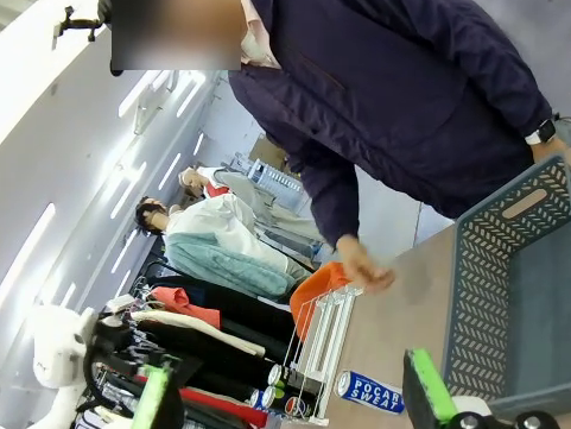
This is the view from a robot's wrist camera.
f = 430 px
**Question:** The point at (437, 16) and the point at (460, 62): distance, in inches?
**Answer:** around 3.0 inches

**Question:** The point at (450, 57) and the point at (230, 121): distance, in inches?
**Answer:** around 177.4 inches

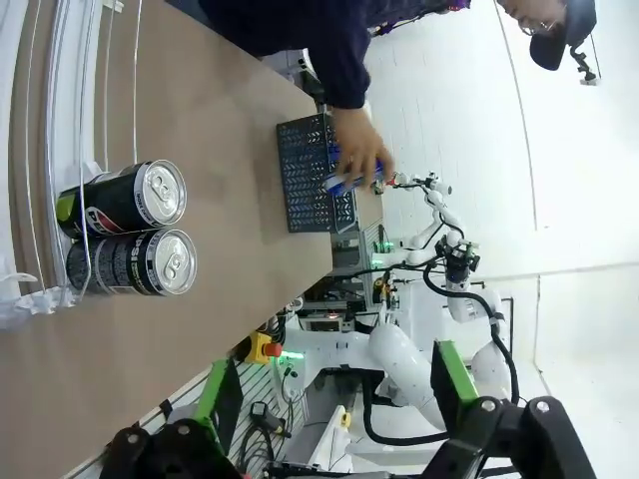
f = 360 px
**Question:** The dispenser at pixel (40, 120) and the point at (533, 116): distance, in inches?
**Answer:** around 181.0 inches

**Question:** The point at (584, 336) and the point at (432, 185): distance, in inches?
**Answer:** around 160.1 inches

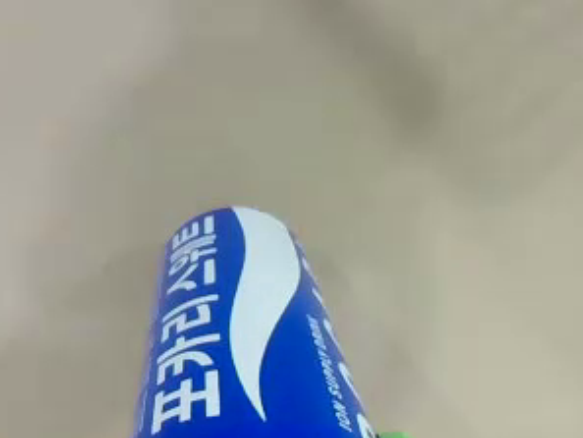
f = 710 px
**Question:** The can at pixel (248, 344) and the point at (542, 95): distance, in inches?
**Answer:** around 7.3 inches

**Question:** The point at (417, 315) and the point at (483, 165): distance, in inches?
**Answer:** around 2.5 inches

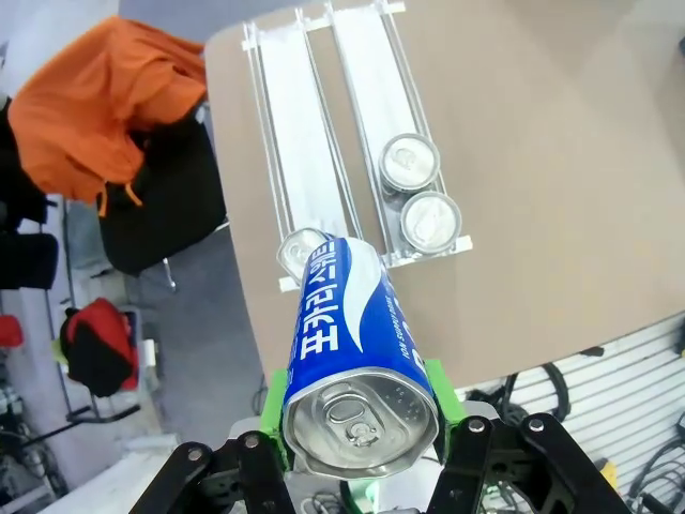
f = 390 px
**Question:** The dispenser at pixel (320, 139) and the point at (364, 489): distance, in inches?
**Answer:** around 22.7 inches

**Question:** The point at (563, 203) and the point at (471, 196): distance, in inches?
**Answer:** around 5.2 inches

